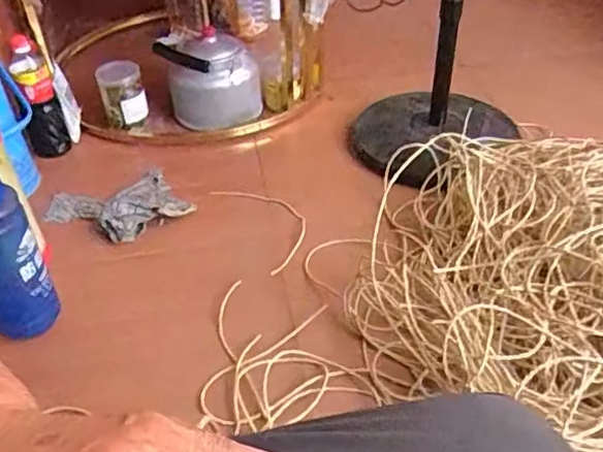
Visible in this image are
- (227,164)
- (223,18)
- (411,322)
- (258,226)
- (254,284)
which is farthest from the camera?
(223,18)

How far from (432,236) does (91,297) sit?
60.4 centimetres

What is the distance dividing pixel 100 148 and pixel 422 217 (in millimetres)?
754

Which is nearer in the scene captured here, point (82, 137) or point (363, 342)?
point (363, 342)

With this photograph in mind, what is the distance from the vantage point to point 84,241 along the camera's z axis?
1.185 metres

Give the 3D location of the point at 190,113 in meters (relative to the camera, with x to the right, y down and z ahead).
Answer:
(-0.252, -0.257, 1.421)

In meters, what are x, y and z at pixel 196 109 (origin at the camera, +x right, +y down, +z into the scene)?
(-0.236, -0.262, 1.409)

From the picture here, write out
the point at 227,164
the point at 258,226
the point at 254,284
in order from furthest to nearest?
1. the point at 227,164
2. the point at 258,226
3. the point at 254,284

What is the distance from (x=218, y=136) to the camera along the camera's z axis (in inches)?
55.30

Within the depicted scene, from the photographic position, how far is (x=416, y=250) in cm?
104.6

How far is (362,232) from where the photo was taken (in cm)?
113.6

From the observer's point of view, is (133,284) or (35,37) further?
(35,37)

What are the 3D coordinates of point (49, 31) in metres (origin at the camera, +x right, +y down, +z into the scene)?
(-0.568, -0.438, 1.407)

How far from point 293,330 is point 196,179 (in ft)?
1.535

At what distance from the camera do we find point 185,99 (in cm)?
141.0

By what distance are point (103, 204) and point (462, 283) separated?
0.680 meters

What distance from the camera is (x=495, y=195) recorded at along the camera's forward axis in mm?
1073

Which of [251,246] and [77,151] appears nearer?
[251,246]

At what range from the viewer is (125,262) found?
1.149 meters

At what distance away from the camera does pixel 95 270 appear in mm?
1136

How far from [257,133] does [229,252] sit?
0.345 meters

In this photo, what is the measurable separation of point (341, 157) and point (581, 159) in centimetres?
49.0

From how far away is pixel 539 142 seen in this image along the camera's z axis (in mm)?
1183
